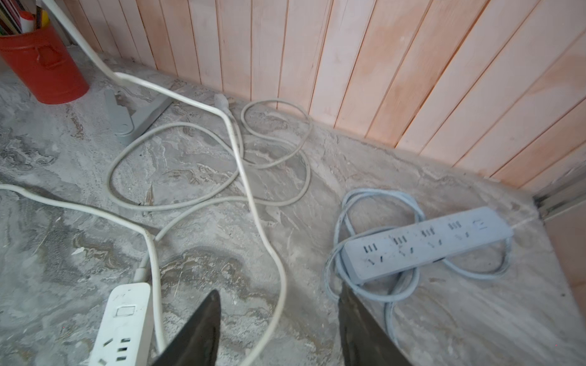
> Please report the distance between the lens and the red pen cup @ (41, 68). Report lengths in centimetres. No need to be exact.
about 35 centimetres
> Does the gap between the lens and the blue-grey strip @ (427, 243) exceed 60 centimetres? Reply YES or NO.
NO
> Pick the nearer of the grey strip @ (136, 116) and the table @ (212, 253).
the table
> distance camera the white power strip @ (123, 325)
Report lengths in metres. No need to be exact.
about 0.20 metres
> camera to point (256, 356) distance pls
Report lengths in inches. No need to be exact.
about 9 inches
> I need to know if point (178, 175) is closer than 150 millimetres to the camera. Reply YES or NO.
NO
